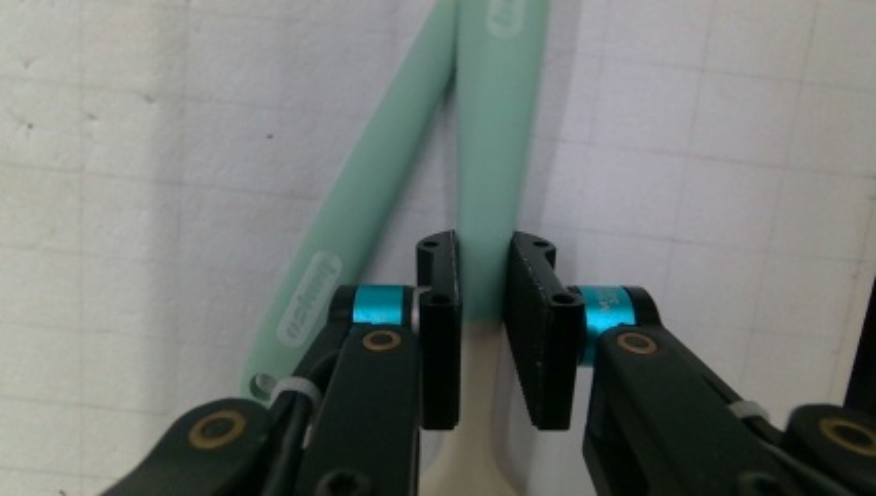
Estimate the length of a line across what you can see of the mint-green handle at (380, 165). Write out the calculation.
Physical size: about 8.5 cm
Opposite edges: (268, 372), (455, 29)
Apparent size = sqrt((455 - 268)^2 + (372 - 29)^2) = 391 px
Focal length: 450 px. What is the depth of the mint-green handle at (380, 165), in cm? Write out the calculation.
Distance = focal length * physical size / apparent size = 450 * 8.5 / 391 = 9.8 cm
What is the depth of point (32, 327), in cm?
11.1
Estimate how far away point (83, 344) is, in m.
0.112
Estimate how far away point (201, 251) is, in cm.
10.9
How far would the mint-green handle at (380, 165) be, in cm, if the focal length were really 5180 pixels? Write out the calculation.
Distance = focal length * physical size / apparent size = 5180 * 8.5 / 391 = 112.6 cm
